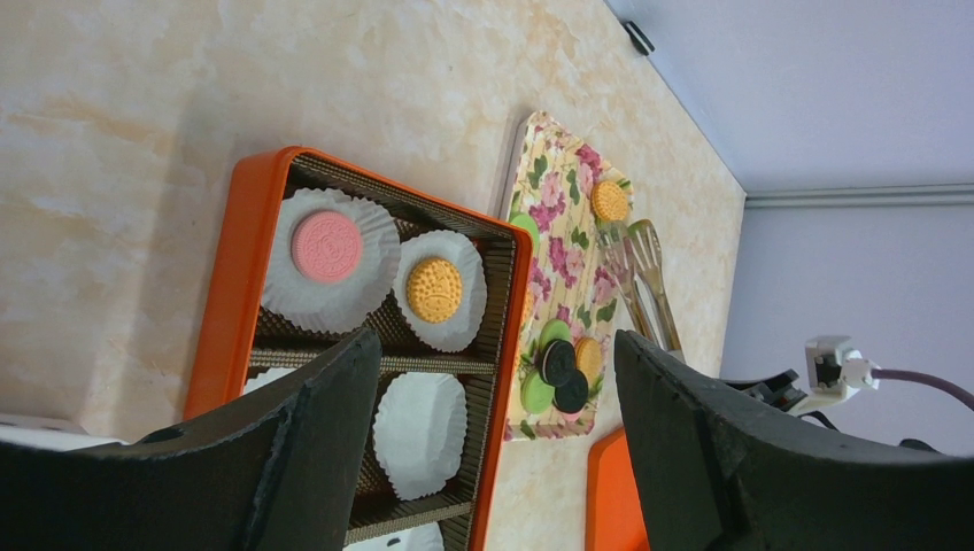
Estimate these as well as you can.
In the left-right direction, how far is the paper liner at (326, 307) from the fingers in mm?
105 mm to the left
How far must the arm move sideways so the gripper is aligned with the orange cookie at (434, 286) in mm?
44 mm to the left
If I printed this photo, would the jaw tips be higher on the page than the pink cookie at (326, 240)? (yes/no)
no
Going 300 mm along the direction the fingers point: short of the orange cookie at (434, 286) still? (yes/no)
no
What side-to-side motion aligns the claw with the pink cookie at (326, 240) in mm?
103 mm to the left
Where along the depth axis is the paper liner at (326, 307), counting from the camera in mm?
309 mm
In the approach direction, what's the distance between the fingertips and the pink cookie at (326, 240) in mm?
129 mm
